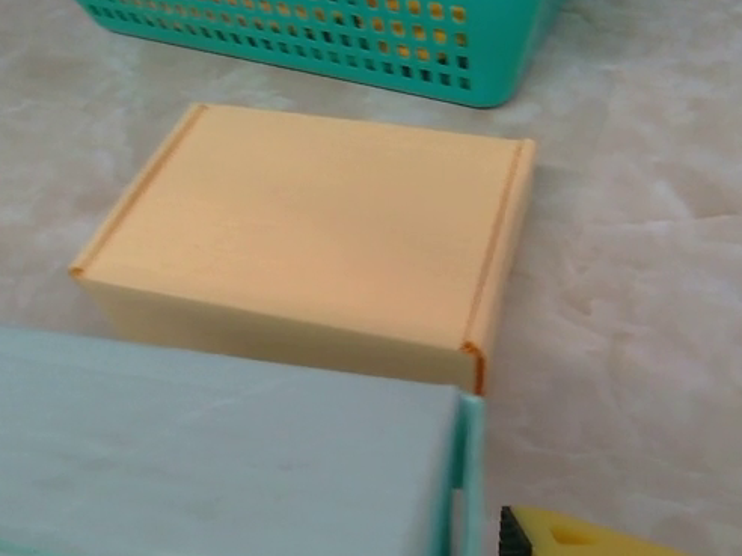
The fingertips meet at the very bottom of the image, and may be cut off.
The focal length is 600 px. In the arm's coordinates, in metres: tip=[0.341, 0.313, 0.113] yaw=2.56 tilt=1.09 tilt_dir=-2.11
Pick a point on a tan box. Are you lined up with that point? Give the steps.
Tan box: at (276, 237)
Going straight down, the gripper lands at: (413, 536)
Error right in the picture ≈ -0.052 m
Error up in the picture ≈ 0.121 m
Picture right, in the arm's axes = (cos(yaw), sin(yaw)) = (cos(2.56), sin(2.56)) = (-0.836, 0.549)
Picture up, in the arm's axes = (-sin(yaw), cos(yaw)) = (-0.549, -0.836)
Move = error right × picture right + error up × picture up = -0.052 × (-0.836, 0.549) + 0.121 × (-0.549, -0.836) = (-0.023, -0.130) m
Goal = tip + move = (0.341, 0.313) + (-0.023, -0.130) = (0.318, 0.183) m
Distance to move = √((-0.023)² + (-0.130)²) = 0.132 m
Lined up (within 0.02 m)? 0.132 ≥ 0.02, so no
